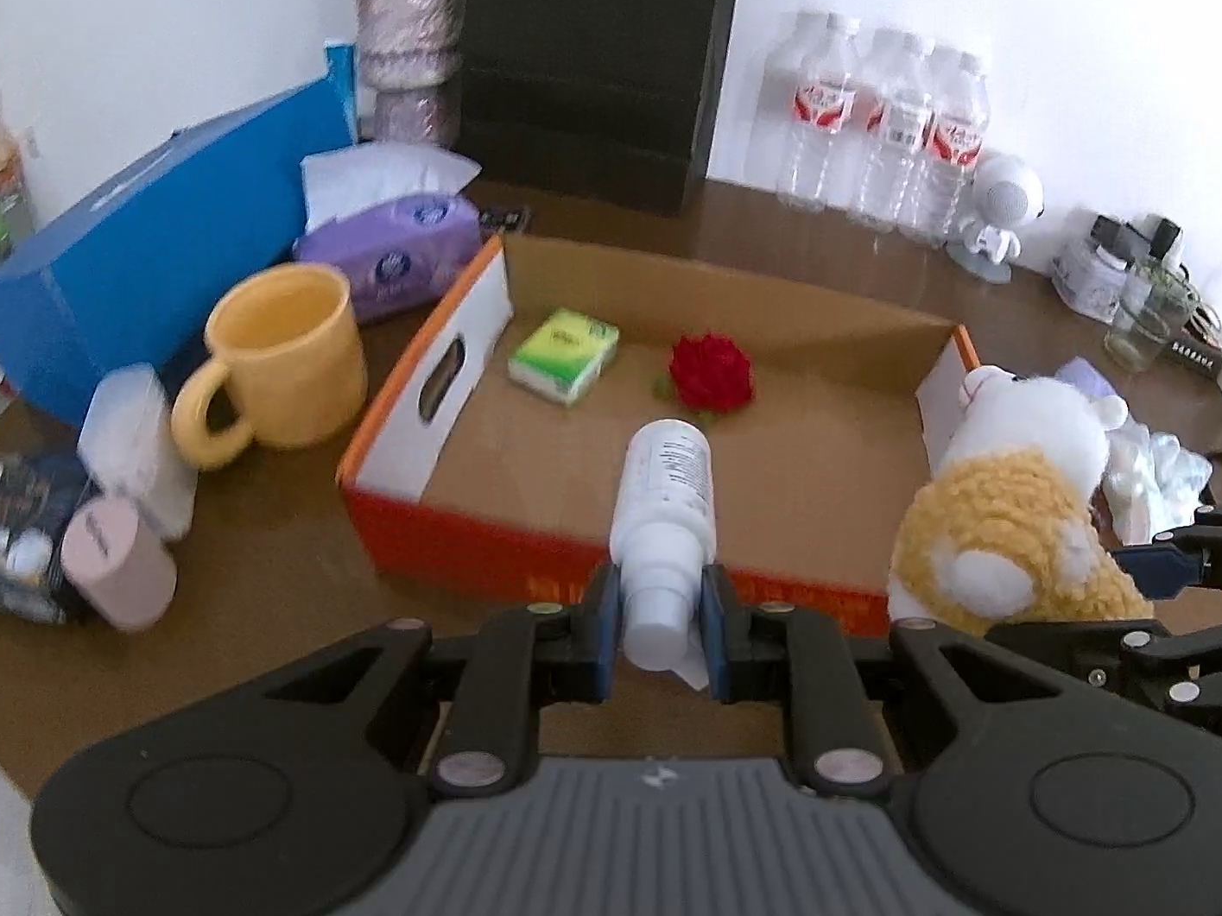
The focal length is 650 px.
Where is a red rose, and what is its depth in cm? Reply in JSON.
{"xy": [708, 369], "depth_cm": 40.4}
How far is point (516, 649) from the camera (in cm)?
8.5
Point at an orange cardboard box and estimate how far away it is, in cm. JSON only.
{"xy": [483, 487], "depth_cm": 35.6}
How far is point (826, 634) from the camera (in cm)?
9.2
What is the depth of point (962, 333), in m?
0.404
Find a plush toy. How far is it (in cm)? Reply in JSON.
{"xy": [996, 541], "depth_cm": 14.9}
